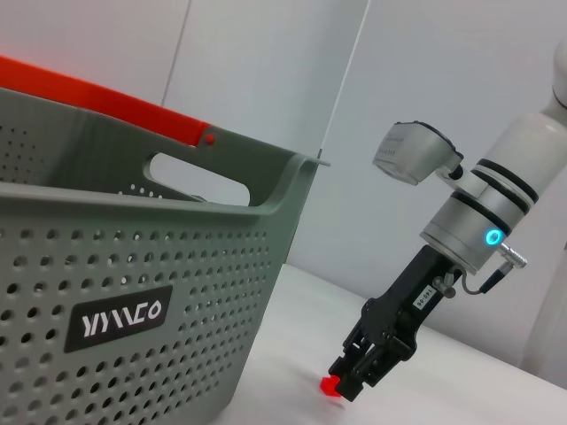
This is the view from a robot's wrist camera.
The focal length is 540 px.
I'd like the distance from the camera to point x=337, y=119. Report lengths in meters.
Answer: around 0.900 m
From where this photo was taken, how far away is point x=449, y=109? Report lengths in meters.
Answer: around 0.823 m
Is the distance from the camera to point x=141, y=144 smaller than the distance from the camera to point x=301, y=34?
Answer: yes
What is the distance between the camera and point x=317, y=192? Report lengths in meters.
Answer: around 0.917 m
From where the camera is, is point x=150, y=282 the more distant one compared to point x=291, y=91?
Answer: no
Q: distance between point x=141, y=144 and point x=317, y=192? Report lengths in meters.
Answer: around 0.484 m
Tell me the distance between point x=291, y=91 and point x=301, y=34. Report lengths in meters.
Answer: around 0.077 m
Next, the distance between point x=449, y=109 and point x=150, y=282. Report lengths in meters.
Answer: around 0.686 m
